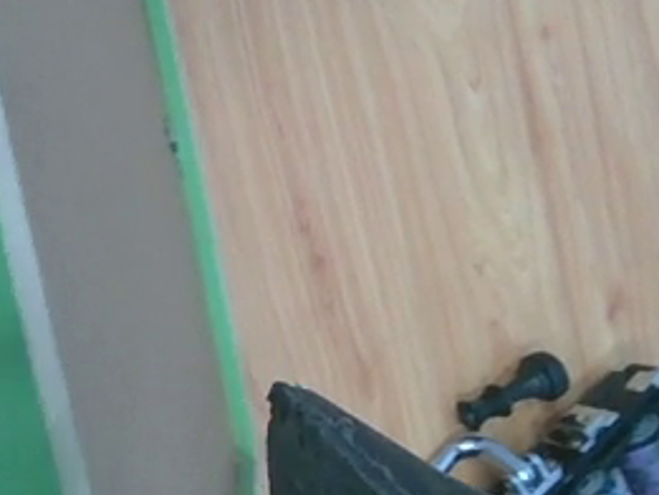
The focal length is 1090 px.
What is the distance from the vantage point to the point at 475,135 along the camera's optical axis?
0.57 m

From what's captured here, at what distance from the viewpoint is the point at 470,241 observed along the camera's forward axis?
22.42 inches

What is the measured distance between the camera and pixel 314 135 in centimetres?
51.3

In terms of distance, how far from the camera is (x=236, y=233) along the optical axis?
19.29 inches

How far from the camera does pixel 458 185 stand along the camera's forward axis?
1.851ft

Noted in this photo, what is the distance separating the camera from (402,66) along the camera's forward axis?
1.780 ft

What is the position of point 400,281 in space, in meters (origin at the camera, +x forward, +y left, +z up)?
(0.545, -0.030, -0.016)

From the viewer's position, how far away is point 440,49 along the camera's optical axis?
0.56 m

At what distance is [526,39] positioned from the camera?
587 mm

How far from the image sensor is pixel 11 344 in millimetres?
132
